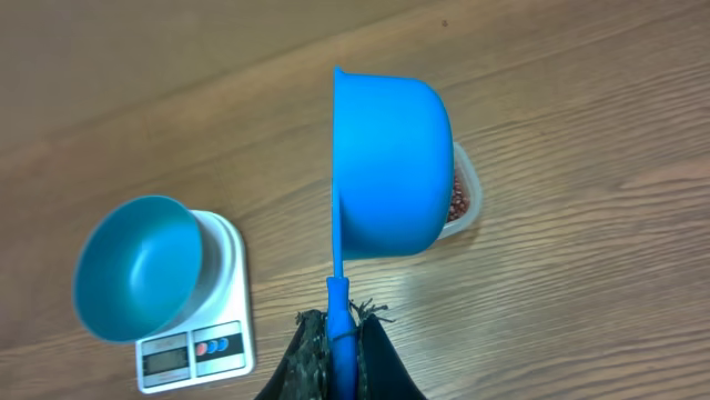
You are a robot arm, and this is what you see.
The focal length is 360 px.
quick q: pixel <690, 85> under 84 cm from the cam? Yes.
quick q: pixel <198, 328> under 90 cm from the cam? Yes.
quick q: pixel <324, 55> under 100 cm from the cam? Yes.
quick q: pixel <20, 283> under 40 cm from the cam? No.
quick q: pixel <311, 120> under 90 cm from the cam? Yes.
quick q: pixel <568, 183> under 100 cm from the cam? Yes.
